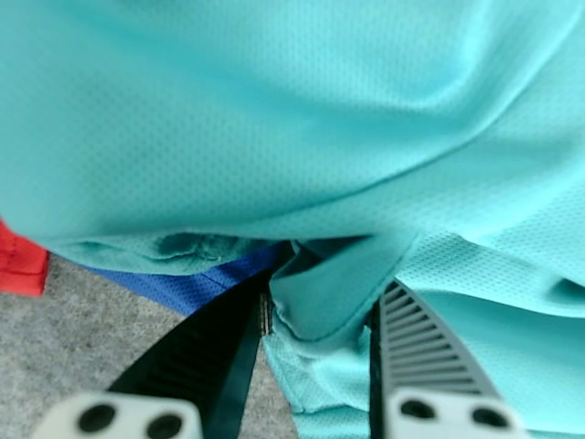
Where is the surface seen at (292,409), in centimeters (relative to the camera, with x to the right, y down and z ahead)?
(0.3, 6.9, 14.9)

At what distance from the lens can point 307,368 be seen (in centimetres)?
13.4

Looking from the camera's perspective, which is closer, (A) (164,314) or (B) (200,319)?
(B) (200,319)

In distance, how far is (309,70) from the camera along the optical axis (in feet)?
0.325

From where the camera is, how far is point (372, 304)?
0.357 ft

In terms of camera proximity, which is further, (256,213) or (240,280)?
(240,280)

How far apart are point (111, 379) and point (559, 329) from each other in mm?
154

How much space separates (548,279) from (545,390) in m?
0.041

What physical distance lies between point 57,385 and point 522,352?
0.160 meters

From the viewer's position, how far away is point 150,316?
5.64 inches

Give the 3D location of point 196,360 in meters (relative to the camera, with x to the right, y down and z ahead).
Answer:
(-0.019, 0.032, 0.091)

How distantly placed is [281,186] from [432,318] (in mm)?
49

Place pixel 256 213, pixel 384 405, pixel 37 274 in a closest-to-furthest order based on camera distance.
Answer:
pixel 384 405 → pixel 256 213 → pixel 37 274

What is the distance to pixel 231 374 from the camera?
9.1cm

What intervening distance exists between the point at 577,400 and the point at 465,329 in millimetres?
45

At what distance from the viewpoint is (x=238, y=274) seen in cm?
12.9

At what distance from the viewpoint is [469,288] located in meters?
0.125

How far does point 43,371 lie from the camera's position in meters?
0.149

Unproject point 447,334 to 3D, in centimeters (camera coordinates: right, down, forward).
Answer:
(3.7, 2.7, 9.5)

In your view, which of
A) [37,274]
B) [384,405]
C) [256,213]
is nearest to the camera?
[384,405]

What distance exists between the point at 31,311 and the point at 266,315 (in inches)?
3.30

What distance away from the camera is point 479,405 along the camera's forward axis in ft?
0.244

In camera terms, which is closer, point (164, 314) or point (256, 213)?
point (256, 213)
